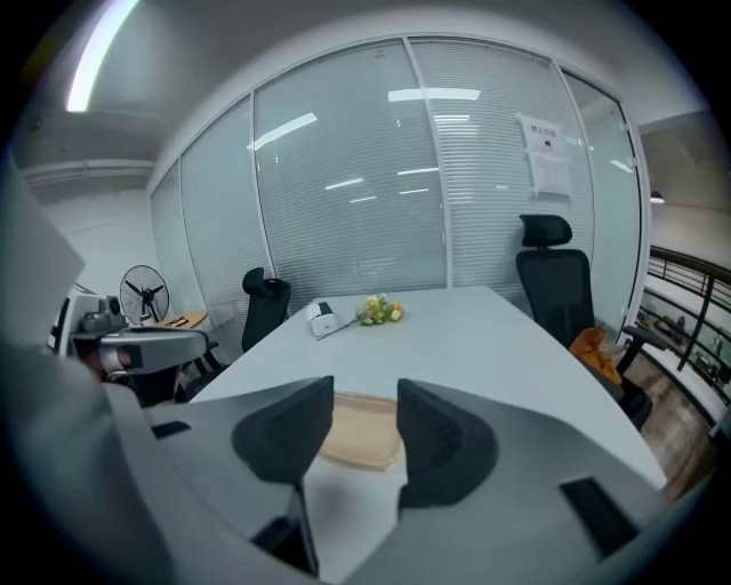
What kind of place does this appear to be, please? It appears to be an office-like room with glass partition walls.
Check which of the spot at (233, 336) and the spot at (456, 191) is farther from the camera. spot at (233, 336)
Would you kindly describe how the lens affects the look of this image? The image has a strong wide-angle, fisheye-like distortion with dark corners.
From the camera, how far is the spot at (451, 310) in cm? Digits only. 63.8
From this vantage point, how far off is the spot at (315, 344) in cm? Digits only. 55.6
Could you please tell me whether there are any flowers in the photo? Yes, there are.
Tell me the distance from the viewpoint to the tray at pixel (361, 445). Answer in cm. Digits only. 23.3
